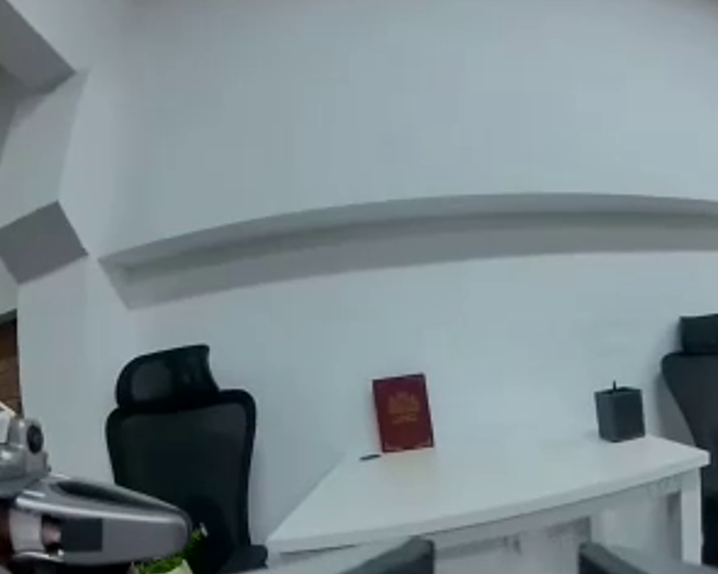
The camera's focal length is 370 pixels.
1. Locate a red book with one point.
(x=402, y=412)
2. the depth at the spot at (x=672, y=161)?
39.0 in
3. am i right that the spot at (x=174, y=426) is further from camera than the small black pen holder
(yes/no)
Yes
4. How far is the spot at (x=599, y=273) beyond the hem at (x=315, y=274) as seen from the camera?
Not visible
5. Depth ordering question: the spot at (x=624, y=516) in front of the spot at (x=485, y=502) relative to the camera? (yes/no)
No
